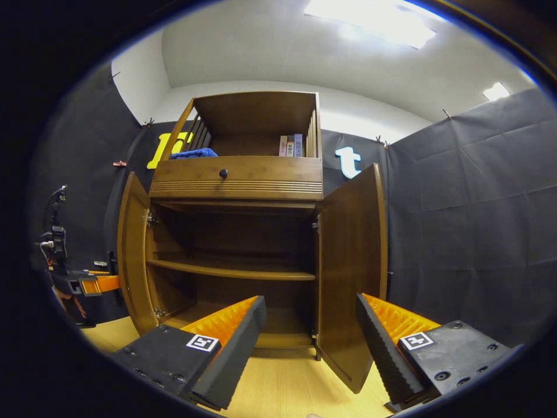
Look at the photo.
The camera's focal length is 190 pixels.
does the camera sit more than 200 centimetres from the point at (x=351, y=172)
No
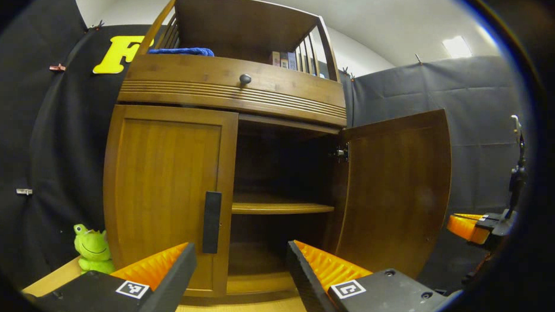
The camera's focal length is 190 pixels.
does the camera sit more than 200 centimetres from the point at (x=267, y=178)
No
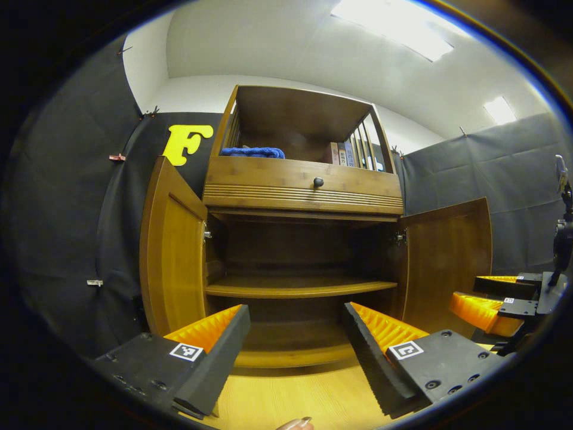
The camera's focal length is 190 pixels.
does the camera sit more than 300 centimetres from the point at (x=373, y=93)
No
